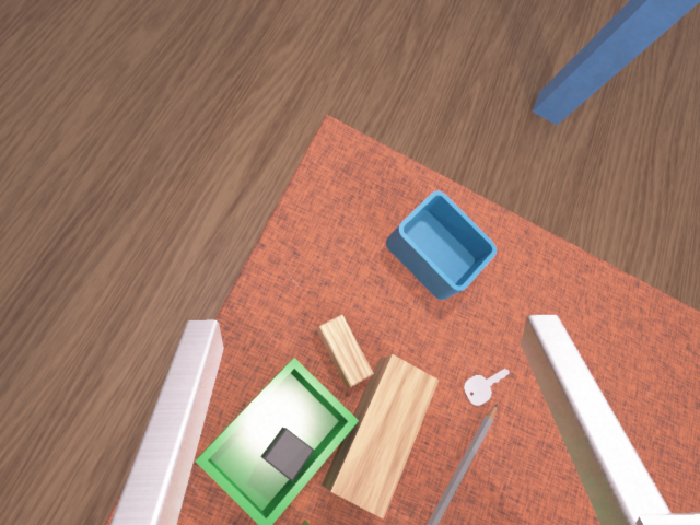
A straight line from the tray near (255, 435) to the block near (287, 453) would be 4.2cm long.
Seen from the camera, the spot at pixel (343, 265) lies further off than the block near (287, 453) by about 9.8cm.
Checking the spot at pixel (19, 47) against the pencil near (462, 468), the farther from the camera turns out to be the spot at pixel (19, 47).
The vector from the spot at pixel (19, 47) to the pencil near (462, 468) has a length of 148.7cm.
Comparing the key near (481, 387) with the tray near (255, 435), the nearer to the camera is the tray.
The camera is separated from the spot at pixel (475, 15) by 174.2cm.
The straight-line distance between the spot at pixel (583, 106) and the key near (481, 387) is 156.7cm.
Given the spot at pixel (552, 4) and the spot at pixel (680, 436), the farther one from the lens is the spot at pixel (552, 4).
